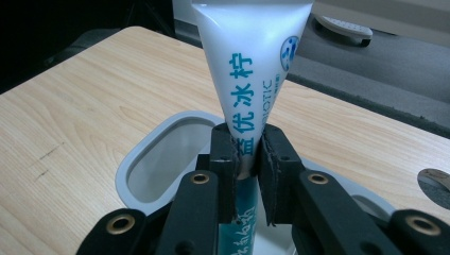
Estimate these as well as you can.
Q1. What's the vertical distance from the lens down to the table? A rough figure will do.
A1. The camera is at 23 cm.

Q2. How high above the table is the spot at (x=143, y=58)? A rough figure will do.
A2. It's 0 cm up.

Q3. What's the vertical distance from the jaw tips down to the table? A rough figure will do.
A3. The drop is 14 cm.

